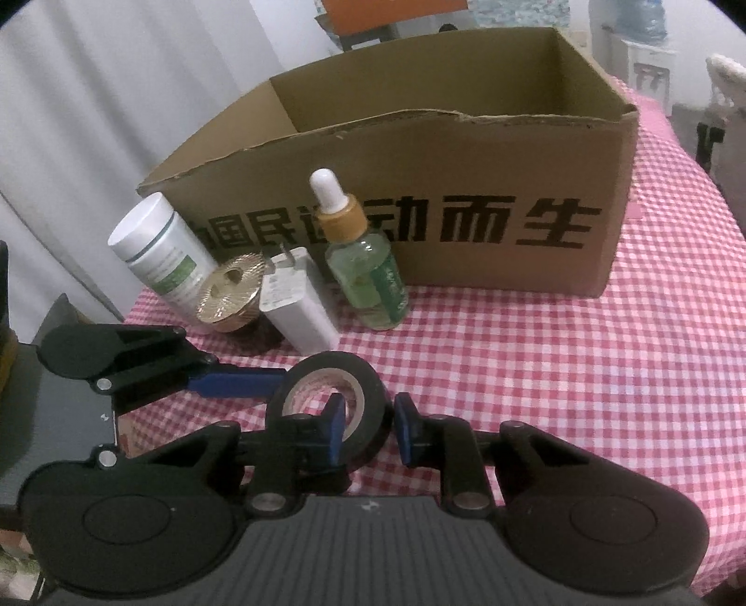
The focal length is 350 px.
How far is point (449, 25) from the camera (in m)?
0.791
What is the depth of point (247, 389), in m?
0.178
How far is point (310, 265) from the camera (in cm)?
19.3
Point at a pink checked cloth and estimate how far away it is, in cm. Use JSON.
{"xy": [635, 375], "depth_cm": 13.8}
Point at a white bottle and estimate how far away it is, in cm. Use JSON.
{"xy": [154, 240], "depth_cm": 18.8}
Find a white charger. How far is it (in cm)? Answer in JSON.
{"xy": [296, 299], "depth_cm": 17.5}
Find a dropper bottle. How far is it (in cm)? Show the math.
Location: (361, 261)
Edges: (327, 262), (384, 234)
Size in the image = √((384 - 327)² + (262 - 234)²) = 64 px
Physical size ≈ 3.1 cm
Distance from the camera = focal length × physical size / size in the image = 350 × 3.1 / 64 = 17.0 cm
